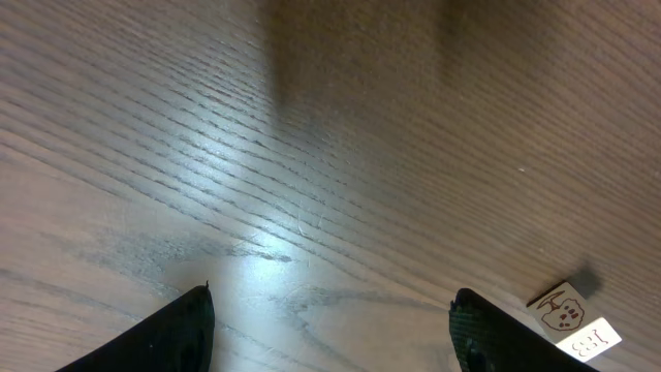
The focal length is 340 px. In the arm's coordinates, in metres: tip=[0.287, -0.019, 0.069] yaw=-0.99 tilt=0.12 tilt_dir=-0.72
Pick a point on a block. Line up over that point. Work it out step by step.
Block: pixel (576, 329)
Going straight down, the gripper lands at: (313, 187)
Gap right in the picture: about 0.148 m
Gap up in the picture: about -0.081 m
Picture right, in the arm's axes = (cos(yaw), sin(yaw)) = (cos(-0.99), sin(-0.99)) = (0.549, -0.836)
Picture up, in the arm's axes = (-sin(yaw), cos(yaw)) = (0.836, 0.549)
Move = gap right * picture right + gap up * picture up = 0.148 * (0.549, -0.836) + (-0.081) * (0.836, 0.549) = (0.014, -0.168) m
Target = tip + move = (0.287, -0.019) + (0.014, -0.168) = (0.301, -0.187) m
Length of the move = sqrt(0.014^2 + (-0.168)^2) = 0.169 m
Lined up before the move (within 0.02 m)? 0.169 >= 0.02, so no
